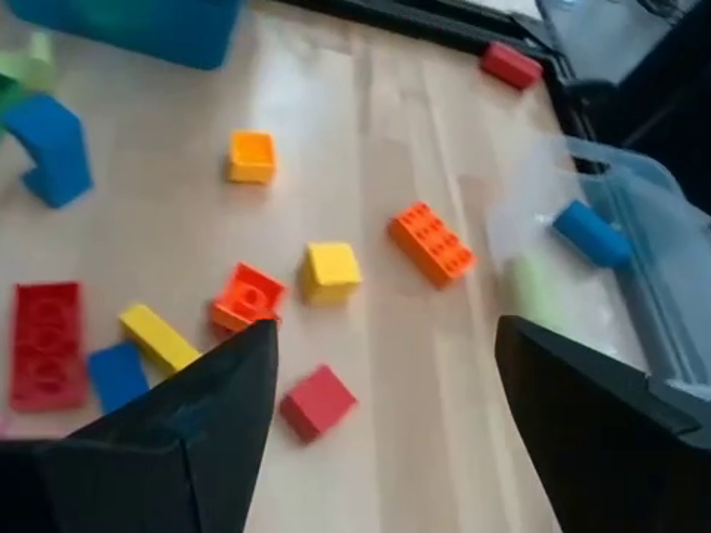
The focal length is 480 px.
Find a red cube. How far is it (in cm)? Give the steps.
Pixel: (316, 400)
Opposite edges: (289, 426), (342, 382)
Apparent size = √((342 − 289)² + (426 − 382)²) = 69 px
Actual size ≈ 4.1 cm
Distance = focal length × actual size ÷ apparent size = 480 × 4.1 ÷ 69 = 28.5 cm
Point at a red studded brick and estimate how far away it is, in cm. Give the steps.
Pixel: (48, 344)
Opposite edges: (48, 283), (48, 410)
Apparent size = 410 − 283 = 127 px
Actual size ≈ 6.7 cm
Distance = focal length × actual size ÷ apparent size = 480 × 6.7 ÷ 127 = 25.3 cm
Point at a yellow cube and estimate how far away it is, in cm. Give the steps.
Pixel: (332, 267)
Opposite edges: (328, 243), (331, 305)
Apparent size = √((331 − 328)² + (305 − 243)²) = 62 px
Actual size ≈ 4.4 cm
Distance = focal length × actual size ÷ apparent size = 480 × 4.4 ÷ 62 = 34.1 cm
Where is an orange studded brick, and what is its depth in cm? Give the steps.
Pixel: (430, 242)
Opposite edges: (400, 212), (460, 277)
Apparent size = √((460 − 400)² + (277 − 212)²) = 88 px
Actual size ≈ 6.7 cm
Distance = focal length × actual size ÷ apparent size = 480 × 6.7 ÷ 88 = 36.5 cm
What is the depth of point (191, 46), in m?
0.39
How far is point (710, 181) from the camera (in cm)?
211.5
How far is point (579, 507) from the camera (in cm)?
7.6
